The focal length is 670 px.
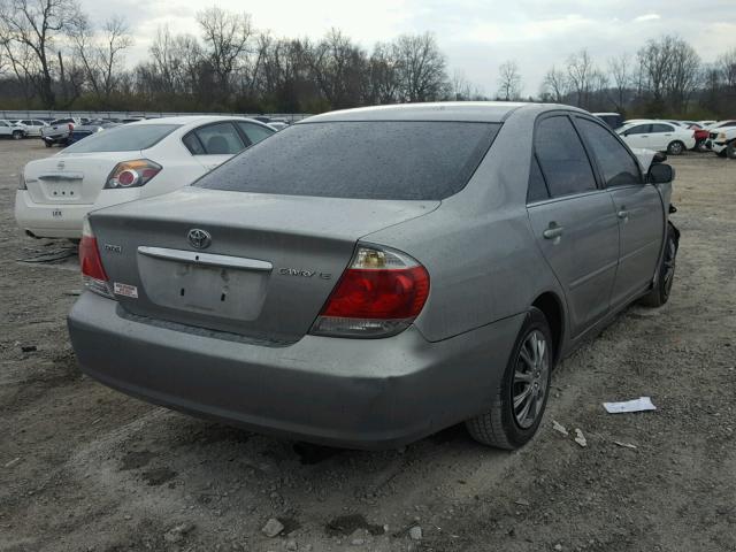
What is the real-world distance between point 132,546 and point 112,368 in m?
0.73

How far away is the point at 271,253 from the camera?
2.40m

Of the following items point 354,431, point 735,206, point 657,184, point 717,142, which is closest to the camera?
point 354,431

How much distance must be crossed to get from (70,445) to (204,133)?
188 inches

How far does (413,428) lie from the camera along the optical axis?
238 cm

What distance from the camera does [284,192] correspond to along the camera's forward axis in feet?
9.70

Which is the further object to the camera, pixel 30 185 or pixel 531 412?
pixel 30 185

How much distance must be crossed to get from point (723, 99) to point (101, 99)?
6564cm

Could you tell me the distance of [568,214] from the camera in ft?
11.0

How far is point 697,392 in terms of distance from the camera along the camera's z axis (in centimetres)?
379

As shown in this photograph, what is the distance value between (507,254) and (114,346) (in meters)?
1.66

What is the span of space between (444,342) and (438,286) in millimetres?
204

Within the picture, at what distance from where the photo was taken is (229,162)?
362cm

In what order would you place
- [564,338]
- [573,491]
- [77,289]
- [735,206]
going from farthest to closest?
[735,206], [77,289], [564,338], [573,491]

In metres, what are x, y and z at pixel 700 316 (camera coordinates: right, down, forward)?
(2.57, 0.32, 5.16)

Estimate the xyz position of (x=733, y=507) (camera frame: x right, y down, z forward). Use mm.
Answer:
(1466, 930, 2684)

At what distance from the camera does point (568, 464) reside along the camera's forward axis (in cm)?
302

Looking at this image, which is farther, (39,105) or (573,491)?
(39,105)

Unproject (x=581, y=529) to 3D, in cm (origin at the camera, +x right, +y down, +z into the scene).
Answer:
(81, 96, 254)

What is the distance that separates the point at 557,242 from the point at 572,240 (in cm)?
19

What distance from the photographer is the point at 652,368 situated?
13.6 ft

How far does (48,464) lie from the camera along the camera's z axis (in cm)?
304

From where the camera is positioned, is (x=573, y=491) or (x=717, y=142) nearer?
(x=573, y=491)
